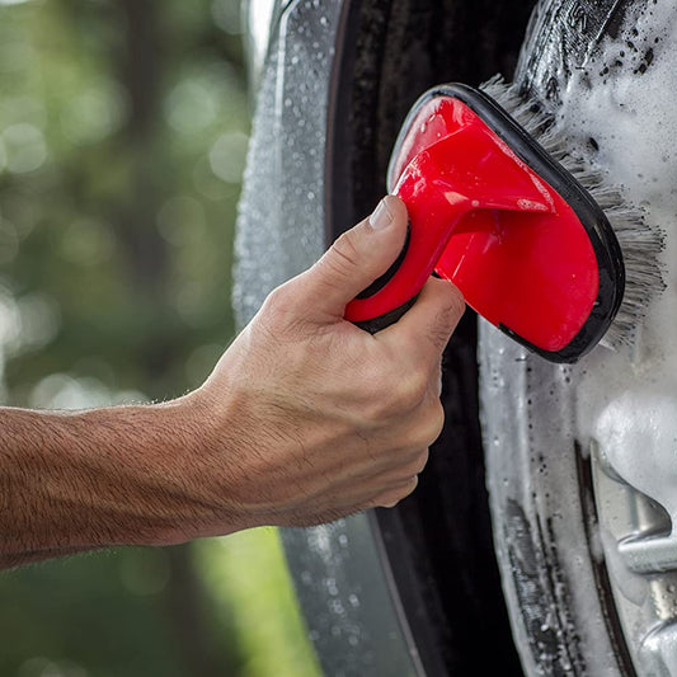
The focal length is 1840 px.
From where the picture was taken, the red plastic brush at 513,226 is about eighty-six centimetres away.
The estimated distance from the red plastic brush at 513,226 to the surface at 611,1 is eleven centimetres.
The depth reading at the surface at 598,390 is eighty-eight centimetres.
